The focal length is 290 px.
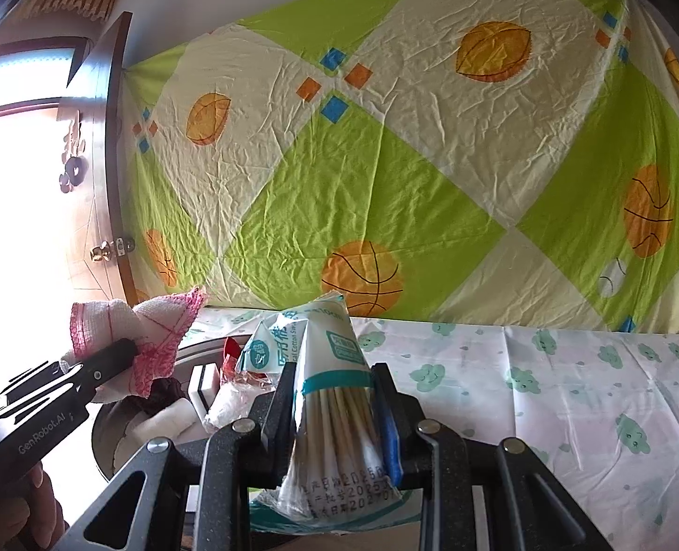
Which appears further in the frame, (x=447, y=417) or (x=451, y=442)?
(x=447, y=417)

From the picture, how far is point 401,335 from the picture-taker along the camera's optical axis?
0.460 metres

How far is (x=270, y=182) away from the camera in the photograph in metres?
0.500

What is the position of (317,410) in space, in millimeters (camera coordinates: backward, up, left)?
(-84, -42, 7)

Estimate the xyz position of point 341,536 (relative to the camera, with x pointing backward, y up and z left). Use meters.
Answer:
(-0.143, -0.186, -0.003)

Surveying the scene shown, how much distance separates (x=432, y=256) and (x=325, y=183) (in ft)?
0.688

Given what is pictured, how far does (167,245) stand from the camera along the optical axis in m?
0.661

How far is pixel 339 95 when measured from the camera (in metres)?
0.409

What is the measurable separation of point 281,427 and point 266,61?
1.955ft

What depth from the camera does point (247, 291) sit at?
0.609 metres

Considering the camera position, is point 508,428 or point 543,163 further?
point 543,163

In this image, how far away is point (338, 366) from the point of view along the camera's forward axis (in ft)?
0.319

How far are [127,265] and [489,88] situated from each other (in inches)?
39.48

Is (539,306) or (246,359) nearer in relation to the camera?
(246,359)

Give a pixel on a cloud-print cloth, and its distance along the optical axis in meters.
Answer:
(565, 396), 0.238 meters

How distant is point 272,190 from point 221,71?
31.5 cm

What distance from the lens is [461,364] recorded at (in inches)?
13.89

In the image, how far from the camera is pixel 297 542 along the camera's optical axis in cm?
13.9
